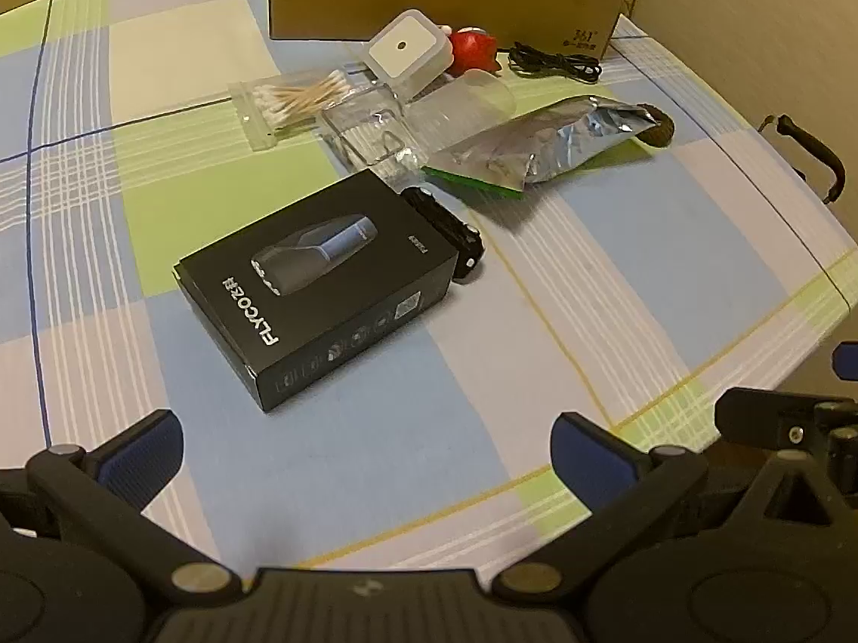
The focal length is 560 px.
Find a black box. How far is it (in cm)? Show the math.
Location: (323, 284)
Opposite edges: (289, 205), (376, 342)
Apparent size = sqrt((376 - 289)**2 + (342 - 205)**2) = 162 px
Real size ~ 8.8 cm
Depth = focal length * real size / apparent size = 560 * 8.8 / 162 = 30.4 cm
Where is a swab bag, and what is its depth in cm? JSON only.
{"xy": [292, 99], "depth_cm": 40.9}
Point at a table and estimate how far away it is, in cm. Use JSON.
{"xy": [4, 177], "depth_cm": 36.3}
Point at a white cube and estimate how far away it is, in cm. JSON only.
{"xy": [405, 50], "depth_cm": 42.9}
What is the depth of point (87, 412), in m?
0.27
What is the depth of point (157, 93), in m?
0.43
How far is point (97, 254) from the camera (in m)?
0.33
